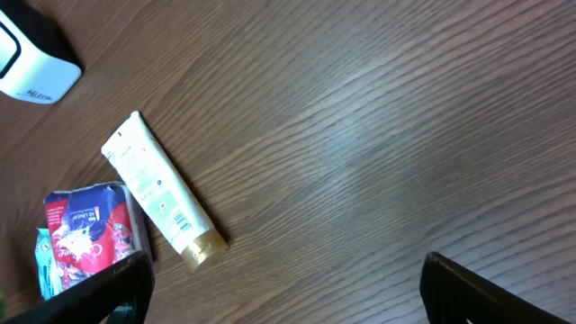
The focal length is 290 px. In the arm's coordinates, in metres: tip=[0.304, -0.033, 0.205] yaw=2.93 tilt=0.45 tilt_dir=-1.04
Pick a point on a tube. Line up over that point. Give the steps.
Tube: at (132, 151)
Where the gripper would land: (351, 175)
Gap right in the image ≈ -0.268 m
Gap up in the image ≈ 0.016 m
Image right, in the arm's axes = (cos(yaw), sin(yaw)) = (cos(2.93), sin(2.93)) = (-0.978, 0.210)
Image up, in the arm's axes = (-sin(yaw), cos(yaw)) = (-0.210, -0.978)
Move = gap right * image right + gap up * image up = -0.268 * (-0.978, 0.210) + 0.016 * (-0.210, -0.978) = (0.259, -0.072) m
Goal = tip + move = (0.304, -0.033) + (0.259, -0.072) = (0.563, -0.105) m
Distance to move = sqrt(0.259^2 + (-0.072)^2) = 0.269 m
Lined up before the move (within 0.02 m)? 0.269 >= 0.02, so no
